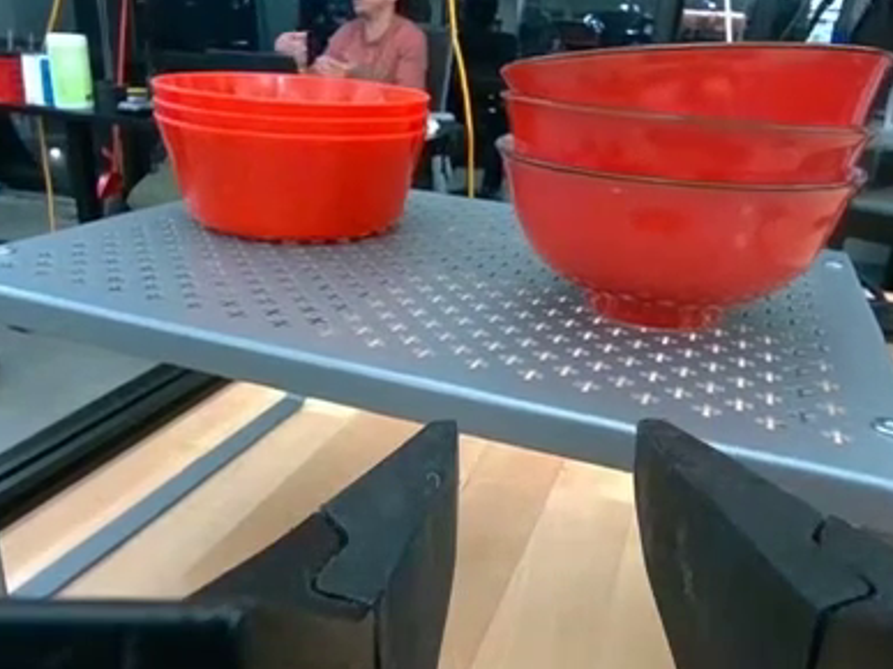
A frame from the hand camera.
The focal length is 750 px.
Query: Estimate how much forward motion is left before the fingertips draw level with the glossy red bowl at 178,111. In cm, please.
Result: 21.7 cm
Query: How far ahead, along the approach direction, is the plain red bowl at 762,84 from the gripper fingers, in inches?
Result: 4.3 in
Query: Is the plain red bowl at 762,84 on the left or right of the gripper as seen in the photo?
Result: Right
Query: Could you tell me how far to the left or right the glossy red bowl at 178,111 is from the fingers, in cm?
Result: 13.6 cm left
